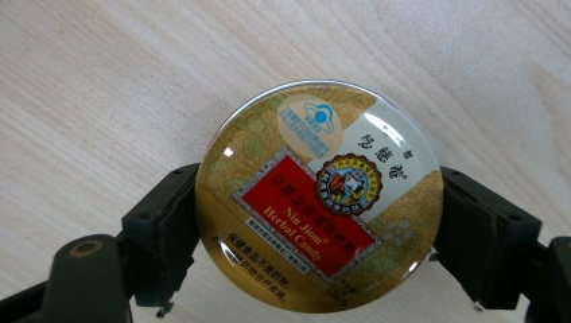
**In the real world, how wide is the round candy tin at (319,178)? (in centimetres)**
6.1 cm

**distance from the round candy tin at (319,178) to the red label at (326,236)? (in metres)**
0.015 m

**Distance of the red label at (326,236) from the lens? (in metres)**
0.073 m

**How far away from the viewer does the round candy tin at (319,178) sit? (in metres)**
0.070 m

